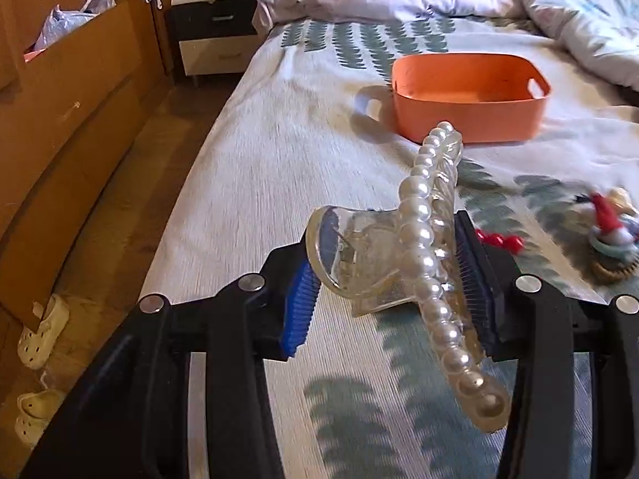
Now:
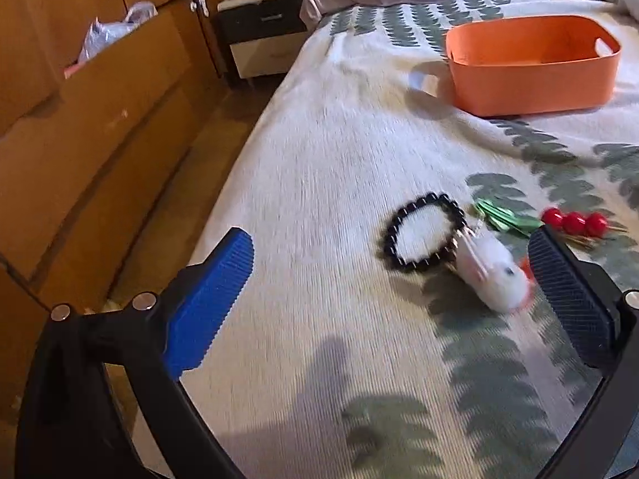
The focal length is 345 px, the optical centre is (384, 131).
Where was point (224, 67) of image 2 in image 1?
[172, 63]
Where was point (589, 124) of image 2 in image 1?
[514, 156]
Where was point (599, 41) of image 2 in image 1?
[532, 81]
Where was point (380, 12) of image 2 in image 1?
[330, 28]
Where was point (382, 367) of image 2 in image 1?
[334, 354]
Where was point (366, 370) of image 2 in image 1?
[321, 357]
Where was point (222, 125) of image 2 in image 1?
[165, 121]
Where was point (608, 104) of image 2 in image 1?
[534, 138]
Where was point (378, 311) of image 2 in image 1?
[328, 308]
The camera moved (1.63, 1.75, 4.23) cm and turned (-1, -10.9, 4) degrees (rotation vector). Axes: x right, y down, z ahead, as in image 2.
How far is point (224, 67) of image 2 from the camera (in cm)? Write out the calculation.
Same point in image 1: (172, 63)
Lens distortion: too large to triangulate
Estimated depth ~ 145.0 cm
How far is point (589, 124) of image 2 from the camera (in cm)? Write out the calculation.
Same point in image 1: (514, 156)
Lens distortion: too large to triangulate
Estimated depth ~ 31.3 cm
